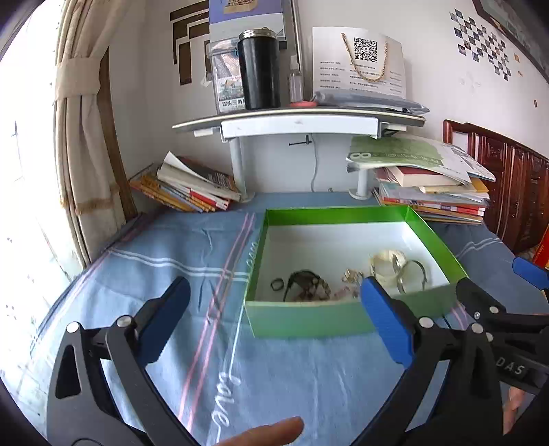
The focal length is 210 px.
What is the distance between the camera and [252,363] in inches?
7.83

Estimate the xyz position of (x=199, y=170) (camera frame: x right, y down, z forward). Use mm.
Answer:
(-209, -132, 558)

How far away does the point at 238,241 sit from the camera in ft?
1.37

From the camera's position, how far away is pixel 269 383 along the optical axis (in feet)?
0.58

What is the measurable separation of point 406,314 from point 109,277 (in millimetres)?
478

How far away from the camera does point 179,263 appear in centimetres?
36.2

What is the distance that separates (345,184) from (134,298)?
0.63 meters

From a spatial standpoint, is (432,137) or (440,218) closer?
(440,218)

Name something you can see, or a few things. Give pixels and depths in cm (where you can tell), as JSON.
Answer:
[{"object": "black flask", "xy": [259, 69], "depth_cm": 29.8}, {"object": "thin bangle", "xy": [412, 274]}, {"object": "small dark ring", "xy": [277, 284]}, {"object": "green box", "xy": [309, 323], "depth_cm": 20.5}, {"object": "cream watch", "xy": [386, 261], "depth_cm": 30.6}, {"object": "white shelf", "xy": [299, 120], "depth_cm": 28.9}]

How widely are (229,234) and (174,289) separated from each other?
351 millimetres

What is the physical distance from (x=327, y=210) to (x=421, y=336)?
31.1 centimetres

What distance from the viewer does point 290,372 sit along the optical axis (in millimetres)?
187

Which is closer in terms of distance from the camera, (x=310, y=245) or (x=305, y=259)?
(x=305, y=259)

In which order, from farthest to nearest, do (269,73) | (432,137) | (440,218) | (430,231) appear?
(432,137), (440,218), (269,73), (430,231)

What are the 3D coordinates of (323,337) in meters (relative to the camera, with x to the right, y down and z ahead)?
(0.060, 0.146, 0.223)

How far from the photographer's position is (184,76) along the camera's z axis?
49.6cm

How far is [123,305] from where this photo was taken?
26.8 cm

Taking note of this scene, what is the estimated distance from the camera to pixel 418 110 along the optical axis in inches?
11.41
